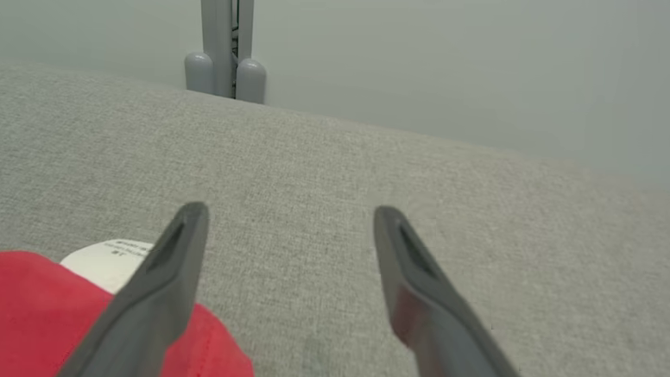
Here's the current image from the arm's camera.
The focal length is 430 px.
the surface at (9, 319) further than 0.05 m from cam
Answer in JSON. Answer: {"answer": true}
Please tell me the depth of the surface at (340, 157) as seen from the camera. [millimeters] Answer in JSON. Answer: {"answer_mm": 248}
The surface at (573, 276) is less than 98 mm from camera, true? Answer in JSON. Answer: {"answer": false}
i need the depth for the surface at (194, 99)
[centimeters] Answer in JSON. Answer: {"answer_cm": 27.4}
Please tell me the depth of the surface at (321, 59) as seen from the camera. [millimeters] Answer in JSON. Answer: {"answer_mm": 534}
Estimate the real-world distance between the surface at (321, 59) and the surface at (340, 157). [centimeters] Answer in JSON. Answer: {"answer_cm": 32.1}
